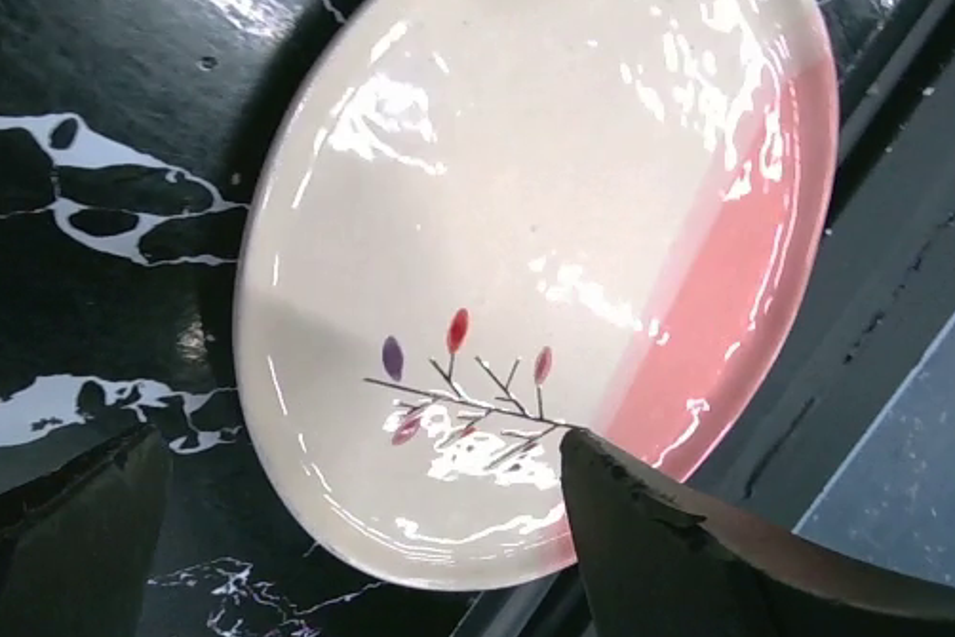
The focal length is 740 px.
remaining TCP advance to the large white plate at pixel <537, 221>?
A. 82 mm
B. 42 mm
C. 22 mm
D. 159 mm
A
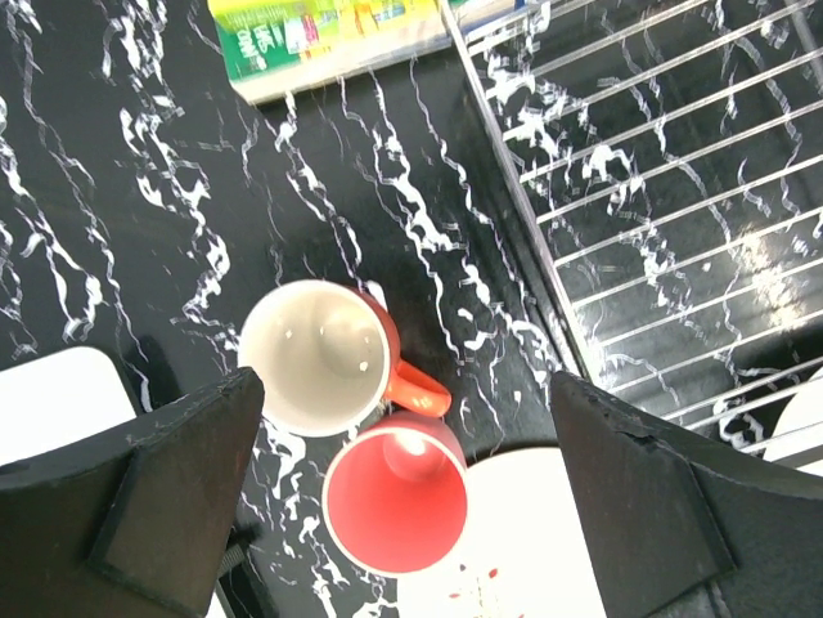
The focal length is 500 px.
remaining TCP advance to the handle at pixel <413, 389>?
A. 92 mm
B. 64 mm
B
